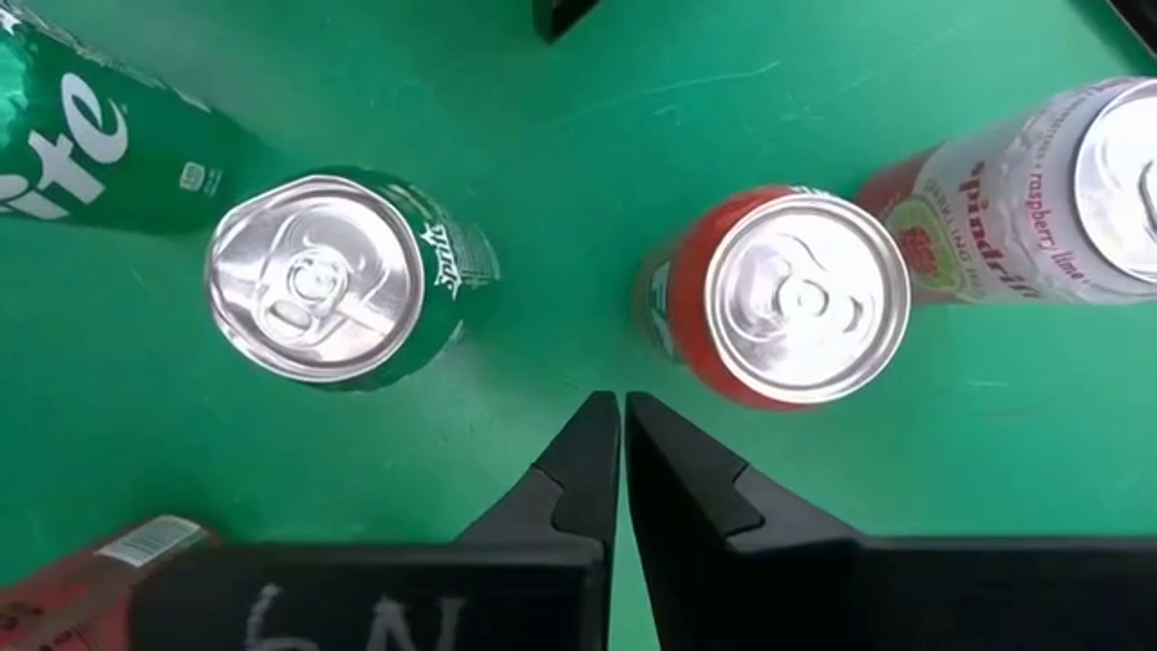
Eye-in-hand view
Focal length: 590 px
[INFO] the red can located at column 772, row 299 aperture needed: 6.1 centimeters
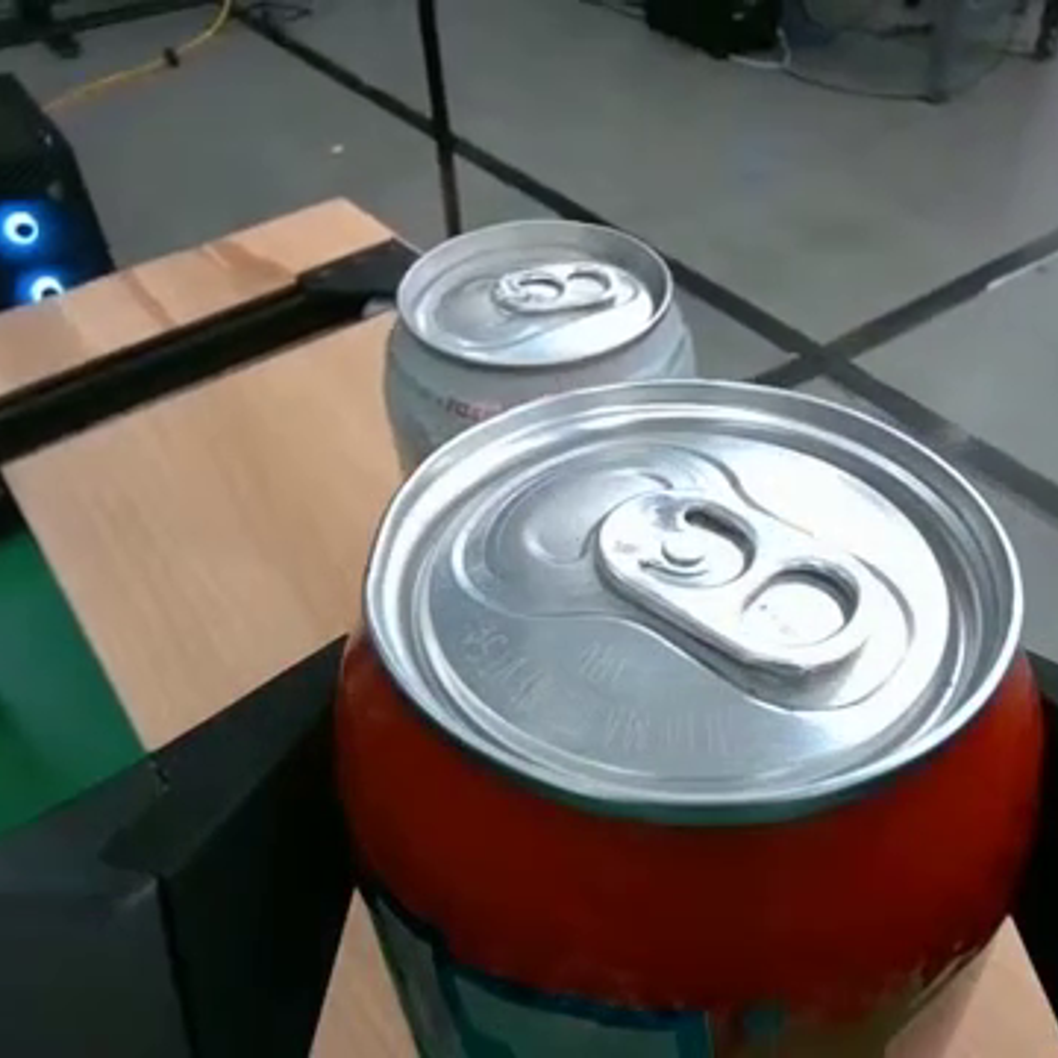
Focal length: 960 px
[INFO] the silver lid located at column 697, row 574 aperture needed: 5.2 centimeters
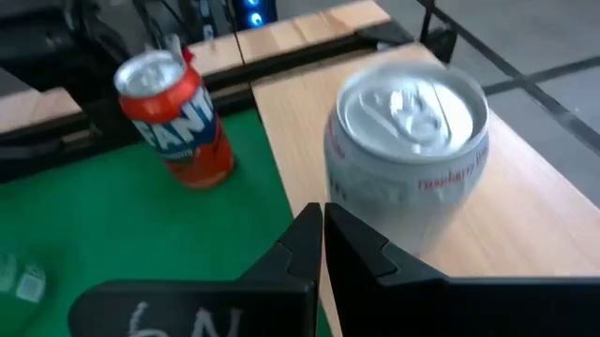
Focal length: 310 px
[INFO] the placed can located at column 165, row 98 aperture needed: 6.2 centimeters
